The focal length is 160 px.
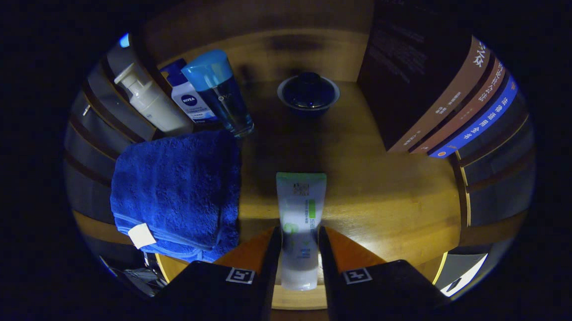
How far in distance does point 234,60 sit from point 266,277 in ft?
1.013

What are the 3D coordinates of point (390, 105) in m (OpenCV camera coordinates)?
(0.126, -0.081, 0.160)

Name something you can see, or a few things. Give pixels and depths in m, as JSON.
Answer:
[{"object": "towel", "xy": [178, 194], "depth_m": 0.126}]

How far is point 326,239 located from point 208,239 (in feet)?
0.331

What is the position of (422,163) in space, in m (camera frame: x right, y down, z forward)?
(0.192, 0.002, 0.172)

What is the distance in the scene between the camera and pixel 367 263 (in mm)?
67

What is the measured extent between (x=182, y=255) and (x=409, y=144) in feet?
1.006

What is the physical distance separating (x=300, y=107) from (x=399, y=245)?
22.7 centimetres

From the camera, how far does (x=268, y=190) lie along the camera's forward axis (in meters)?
0.184

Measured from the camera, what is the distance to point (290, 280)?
0.107 metres

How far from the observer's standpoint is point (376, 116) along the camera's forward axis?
0.670ft

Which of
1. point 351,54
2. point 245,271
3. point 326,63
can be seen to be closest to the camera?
point 245,271

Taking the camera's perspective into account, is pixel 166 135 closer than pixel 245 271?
No

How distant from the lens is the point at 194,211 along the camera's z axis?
0.121m

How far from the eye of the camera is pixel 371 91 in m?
0.204

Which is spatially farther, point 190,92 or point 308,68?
point 308,68

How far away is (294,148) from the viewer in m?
0.202

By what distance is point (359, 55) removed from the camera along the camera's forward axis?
0.618 ft
